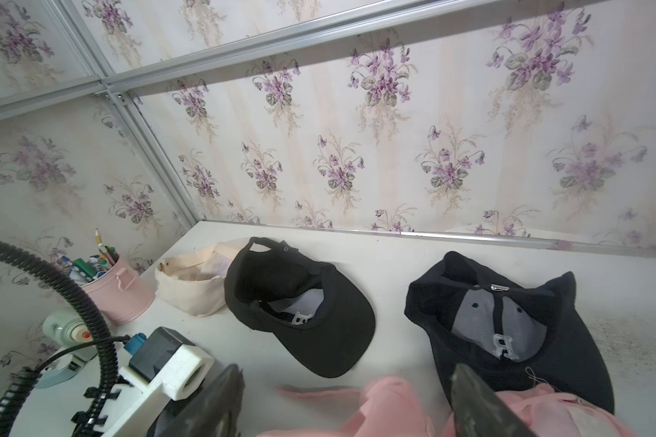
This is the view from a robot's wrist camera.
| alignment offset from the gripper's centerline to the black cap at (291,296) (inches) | 3.9 to the left; 9.5 down |
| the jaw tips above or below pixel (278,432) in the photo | above |
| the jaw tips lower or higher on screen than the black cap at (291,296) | lower |
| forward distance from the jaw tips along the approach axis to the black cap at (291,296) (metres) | 0.330 |
